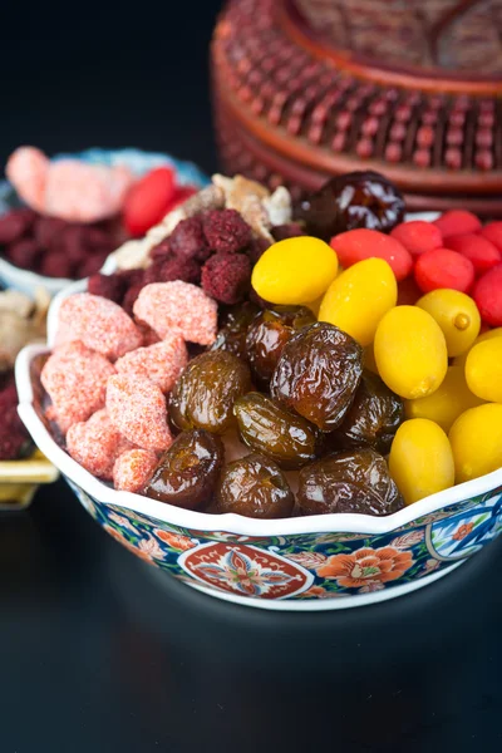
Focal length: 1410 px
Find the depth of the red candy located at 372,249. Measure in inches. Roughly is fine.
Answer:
19
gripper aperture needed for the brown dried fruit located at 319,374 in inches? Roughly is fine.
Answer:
1
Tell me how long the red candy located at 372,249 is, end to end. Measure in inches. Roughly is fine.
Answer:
1
